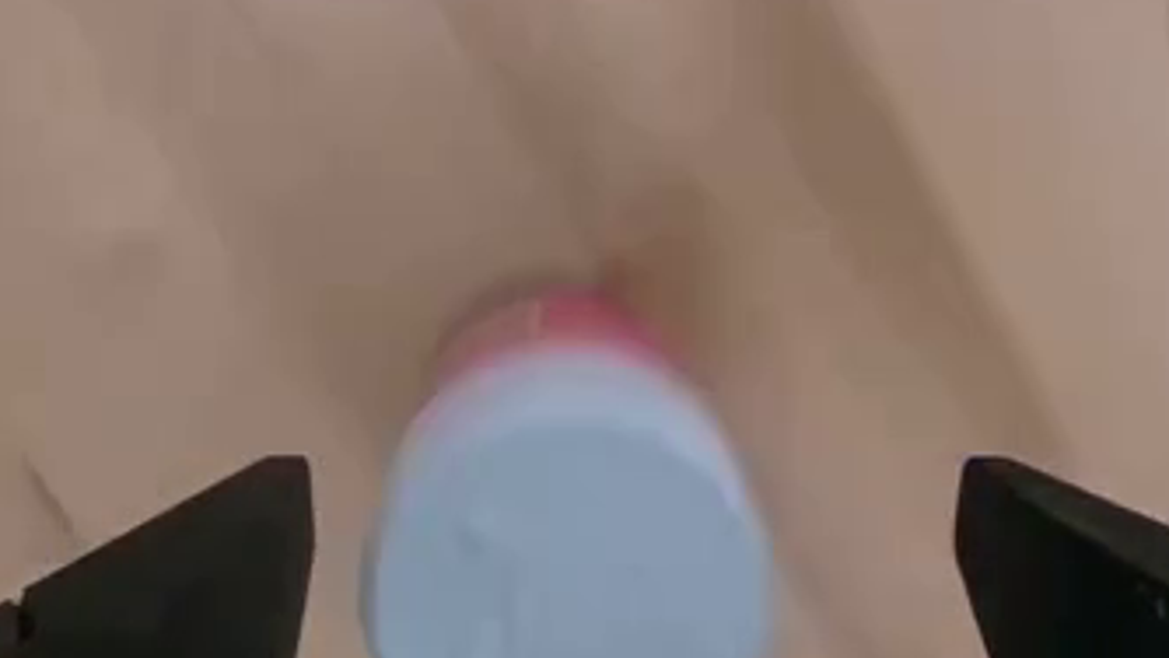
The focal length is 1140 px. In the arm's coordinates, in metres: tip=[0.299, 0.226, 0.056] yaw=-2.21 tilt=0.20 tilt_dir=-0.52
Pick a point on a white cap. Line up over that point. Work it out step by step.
White cap: pixel (568, 582)
Going straight down, the gripper lands at: (649, 498)
Error right in the picture ≈ -0.008 m
Error up in the picture ≈ -0.005 m
Picture right, in the arm's axes = (cos(yaw), sin(yaw)) = (cos(-2.21), sin(-2.21)) = (-0.597, -0.803)
Picture up, in the arm's axes = (-sin(yaw), cos(yaw)) = (0.803, -0.597)
Move = error right · picture right + error up · picture up = -0.008 · (-0.597, -0.803) + (-0.005) · (0.803, -0.597) = (0.001, 0.009) m
Goal = tip + move = (0.299, 0.226) + (0.001, 0.009) = (0.300, 0.235) m
Length of the move = √(0.001² + 0.009²) = 0.009 m
Lined up before moving (within 0.02 m)? 0.009 < 0.02, so yes
